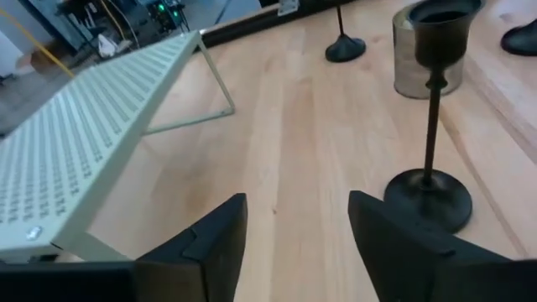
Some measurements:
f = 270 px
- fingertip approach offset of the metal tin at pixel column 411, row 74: 23.8 cm
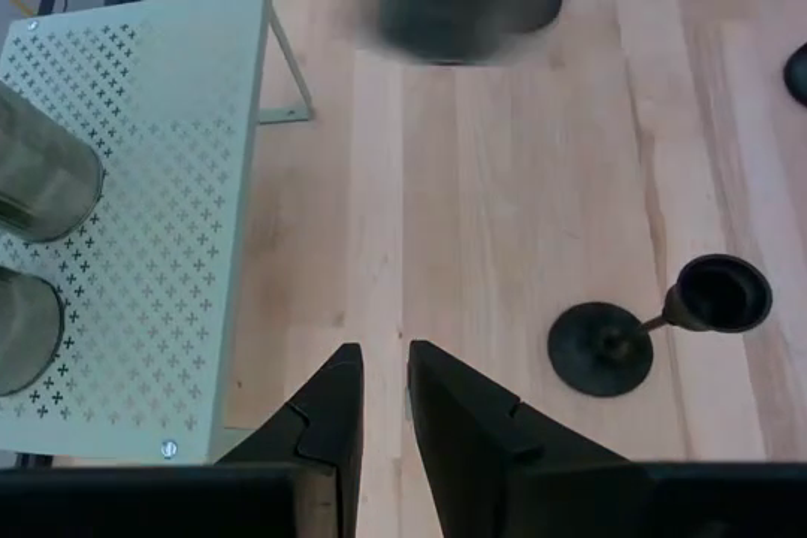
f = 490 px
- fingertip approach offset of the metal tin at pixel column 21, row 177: 16.7 cm
